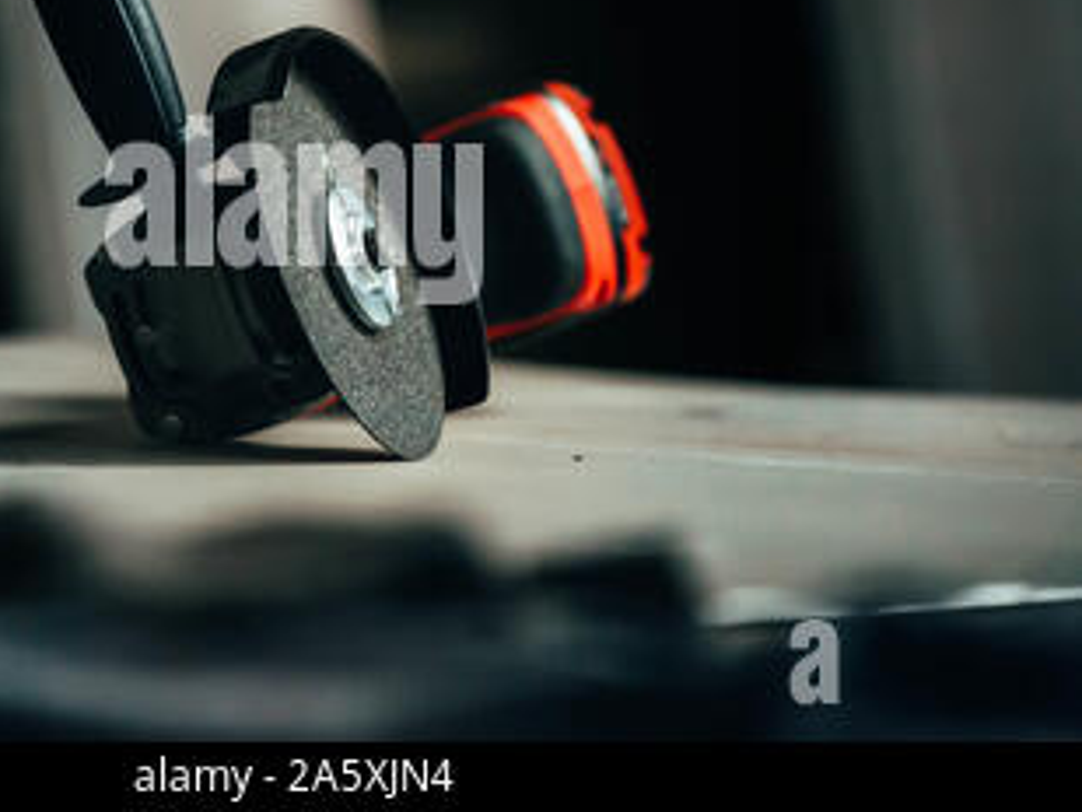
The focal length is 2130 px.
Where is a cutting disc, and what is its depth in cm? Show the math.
Pixel: (316, 288)
Edge pixels: (292, 33), (407, 456)
Size in the image = √((407 − 292)² + (456 − 33)²) = 438 px
Real size ≈ 13.3 cm
Depth = focal length × real size / size in the image = 2130 × 13.3 / 438 = 64.7 cm
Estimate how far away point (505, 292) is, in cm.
75.3
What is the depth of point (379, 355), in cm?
63.6
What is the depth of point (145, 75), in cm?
61.5
